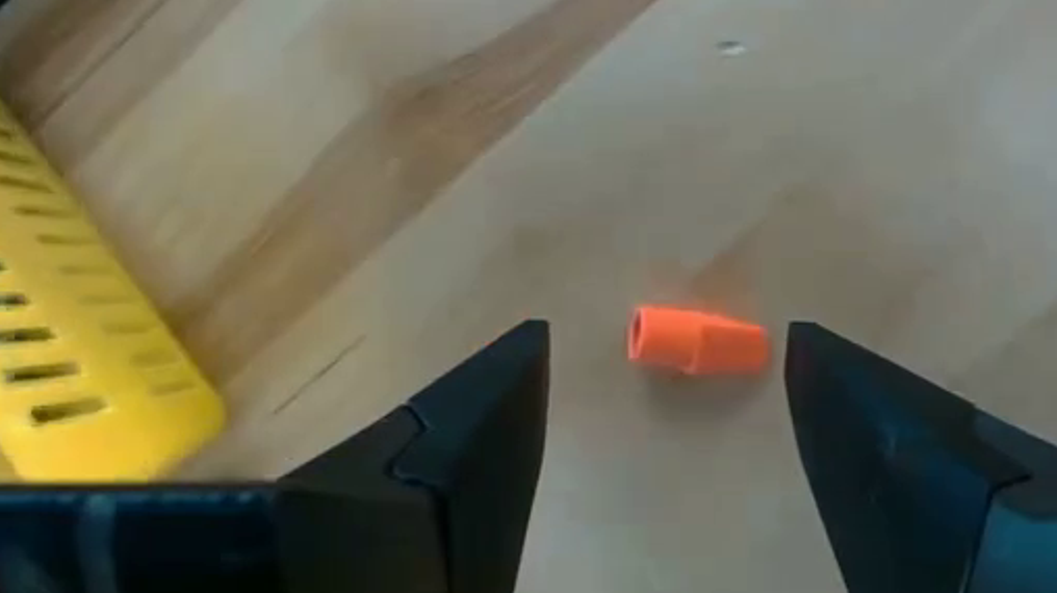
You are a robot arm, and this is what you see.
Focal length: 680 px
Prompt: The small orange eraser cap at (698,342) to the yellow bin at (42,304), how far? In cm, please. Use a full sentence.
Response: In the real scene, the small orange eraser cap at (698,342) and the yellow bin at (42,304) are separated by 11.9 cm, point to point.

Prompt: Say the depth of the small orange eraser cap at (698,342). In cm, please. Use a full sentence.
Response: The depth of the small orange eraser cap at (698,342) is 12.3 cm.

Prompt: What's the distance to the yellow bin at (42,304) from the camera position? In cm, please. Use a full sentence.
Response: From the lens, the yellow bin at (42,304) is about 12.0 cm away.

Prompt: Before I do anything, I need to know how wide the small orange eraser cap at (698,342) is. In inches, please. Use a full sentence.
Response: Edge to edge, the small orange eraser cap at (698,342) spans 0.5 in.

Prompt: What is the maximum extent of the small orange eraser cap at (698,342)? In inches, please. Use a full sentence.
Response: The real-world length of the small orange eraser cap at (698,342) comes to approximately 1.1 in.

